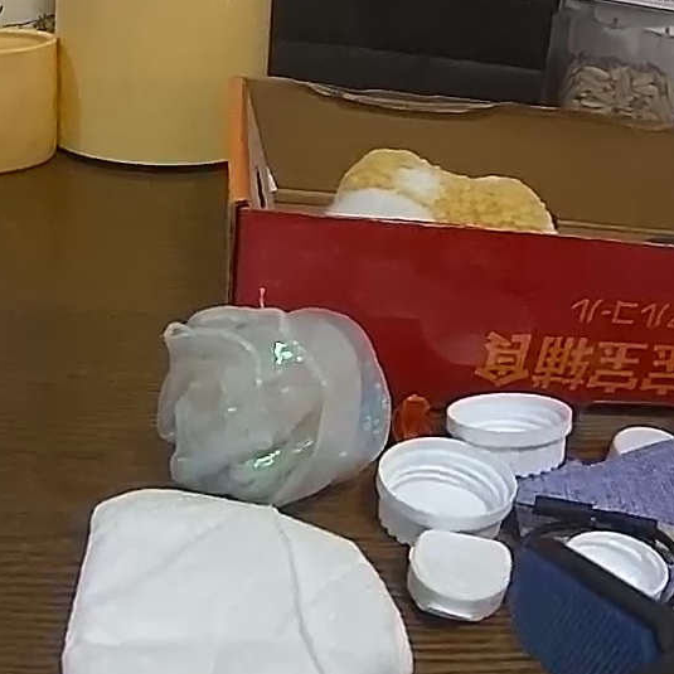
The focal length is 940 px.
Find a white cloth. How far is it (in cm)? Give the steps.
Position in the image: (234, 641)
Endpoints: (64, 647), (408, 647)
Apparent size = 408 - 64 = 344 px
Physical size ≈ 8.0 cm
Depth = focal length × physical size / apparent size = 940 × 8.0 / 344 = 21.9 cm
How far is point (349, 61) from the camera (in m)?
0.686
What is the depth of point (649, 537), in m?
0.240
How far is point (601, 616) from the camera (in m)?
0.108
